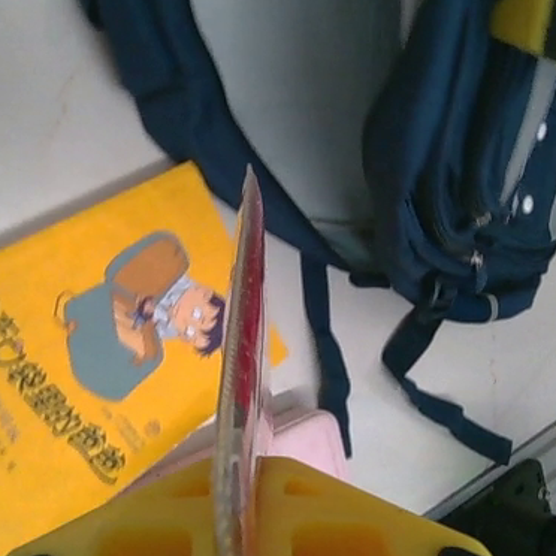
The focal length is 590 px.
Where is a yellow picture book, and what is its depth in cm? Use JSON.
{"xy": [39, 374], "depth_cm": 30.6}
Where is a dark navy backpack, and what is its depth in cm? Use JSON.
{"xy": [313, 47], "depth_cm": 39.3}
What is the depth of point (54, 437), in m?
0.305
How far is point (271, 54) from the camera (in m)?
0.385
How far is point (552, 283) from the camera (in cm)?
63.1
